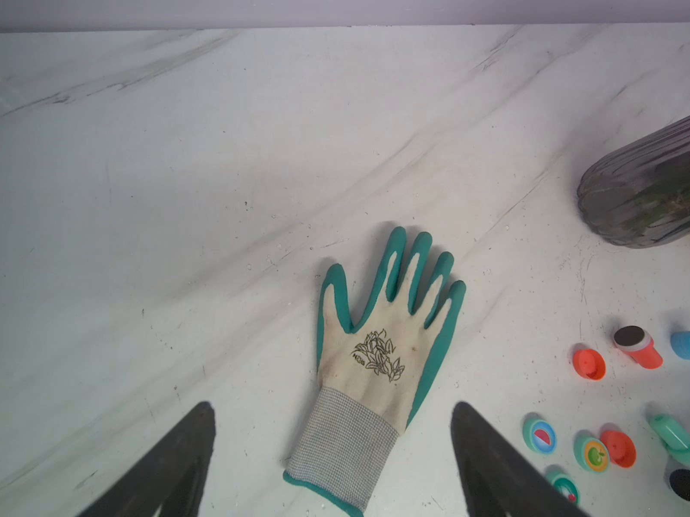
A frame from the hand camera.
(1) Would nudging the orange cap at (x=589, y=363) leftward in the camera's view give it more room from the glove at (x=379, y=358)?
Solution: No
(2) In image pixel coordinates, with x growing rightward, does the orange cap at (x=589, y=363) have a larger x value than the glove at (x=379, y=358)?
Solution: Yes
